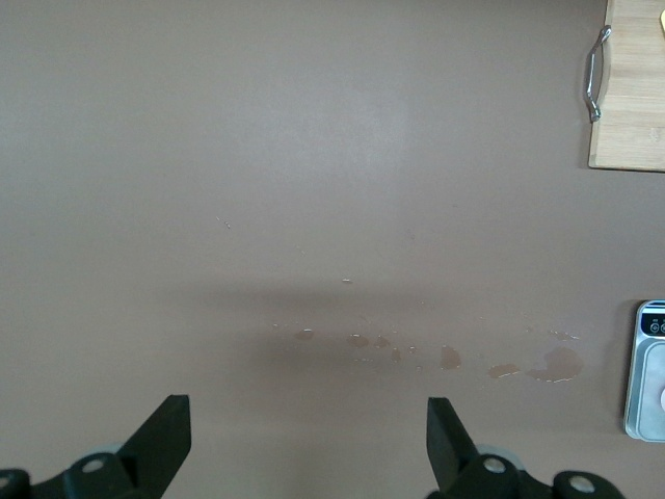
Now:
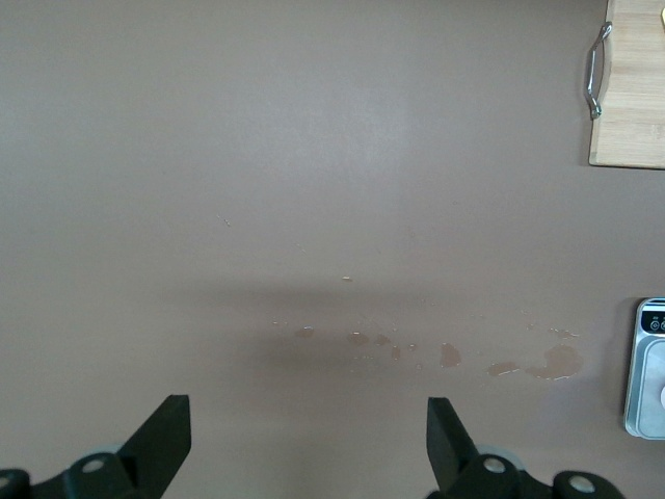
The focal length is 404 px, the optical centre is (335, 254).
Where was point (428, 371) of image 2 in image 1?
[428, 373]
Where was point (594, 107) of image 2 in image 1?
[594, 110]
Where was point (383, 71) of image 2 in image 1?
[383, 74]
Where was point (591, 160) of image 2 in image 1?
[591, 163]
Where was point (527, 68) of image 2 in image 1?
[526, 71]
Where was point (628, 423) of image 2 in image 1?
[628, 426]
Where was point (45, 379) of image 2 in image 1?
[44, 382]
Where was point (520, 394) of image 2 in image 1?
[520, 396]
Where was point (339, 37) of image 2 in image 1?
[339, 40]
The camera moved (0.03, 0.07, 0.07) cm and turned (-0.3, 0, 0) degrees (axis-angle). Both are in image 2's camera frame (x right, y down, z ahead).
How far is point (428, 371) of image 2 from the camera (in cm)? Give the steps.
In image 1: (428, 373)
Lens distortion: small
With the camera's turn undone = (428, 373) rotated by (0.3, 0, 0) degrees = (428, 371)
Shift in x = 428 − 428 = 0 px, too small to triangulate
Depth ≈ 57.9 cm
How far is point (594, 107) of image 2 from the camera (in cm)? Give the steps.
In image 1: (594, 110)
Lens distortion: small
With the camera's turn undone = (594, 110) rotated by (0.3, 0, 0) degrees = (594, 108)
Shift in y = 108 − 107 = 1 px, too small to triangulate
Depth ≈ 52.6 cm
